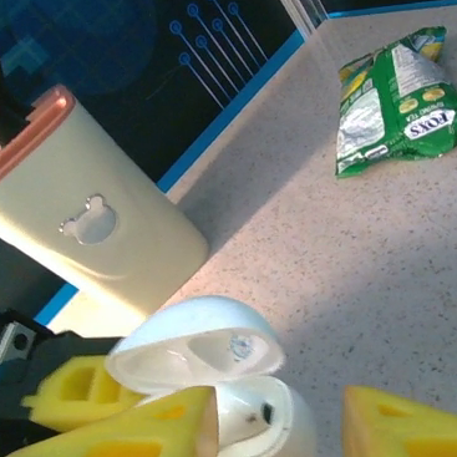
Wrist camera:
[request] From the camera's view, which way would the knife block at <77, 232> have to be slid to move it away from the gripper, left or right?
[reply] left
[request] Sliding the camera sideways to get the snack bag at <395, 113> out of the shot quickest, which way should it move, right or left?
[reply] left
